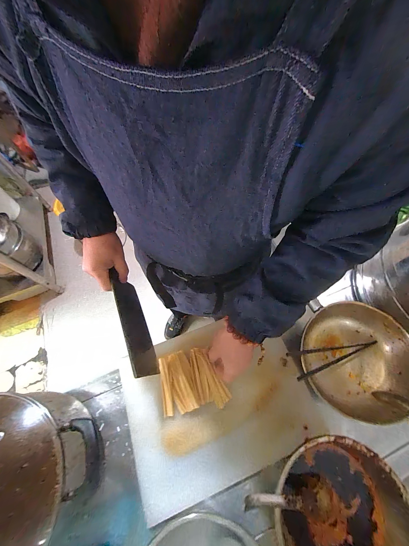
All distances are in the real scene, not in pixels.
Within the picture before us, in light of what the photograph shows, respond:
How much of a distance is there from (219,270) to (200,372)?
0.770 feet

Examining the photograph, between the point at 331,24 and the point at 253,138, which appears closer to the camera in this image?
the point at 331,24

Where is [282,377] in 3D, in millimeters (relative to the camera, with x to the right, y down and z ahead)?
(175, 236, 459)

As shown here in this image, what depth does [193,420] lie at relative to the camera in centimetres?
41.9

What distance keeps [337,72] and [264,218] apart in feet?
0.424

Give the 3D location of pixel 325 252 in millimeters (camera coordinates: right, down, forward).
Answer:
(178, -31, 300)

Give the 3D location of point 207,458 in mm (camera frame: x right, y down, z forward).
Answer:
(7, 360, 396)

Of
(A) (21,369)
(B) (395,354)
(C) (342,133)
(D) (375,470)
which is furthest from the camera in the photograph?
(A) (21,369)

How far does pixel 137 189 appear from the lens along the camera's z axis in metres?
0.243

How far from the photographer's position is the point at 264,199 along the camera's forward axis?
218 mm

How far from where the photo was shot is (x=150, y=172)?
8.51 inches

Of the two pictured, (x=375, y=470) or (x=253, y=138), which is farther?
(x=375, y=470)

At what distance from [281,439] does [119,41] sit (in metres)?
0.592

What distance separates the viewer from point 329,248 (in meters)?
0.290

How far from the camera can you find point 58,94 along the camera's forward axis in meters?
0.197

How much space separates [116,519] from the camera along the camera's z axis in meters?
0.363

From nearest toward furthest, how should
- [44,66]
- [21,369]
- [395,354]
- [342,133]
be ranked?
[342,133] < [44,66] < [395,354] < [21,369]

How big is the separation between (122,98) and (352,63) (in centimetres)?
16.3

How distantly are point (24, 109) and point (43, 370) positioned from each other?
1.483 metres

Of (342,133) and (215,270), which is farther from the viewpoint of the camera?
(215,270)

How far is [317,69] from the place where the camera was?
0.417ft

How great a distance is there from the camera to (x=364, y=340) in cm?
49.2

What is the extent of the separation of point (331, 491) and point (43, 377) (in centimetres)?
152.0
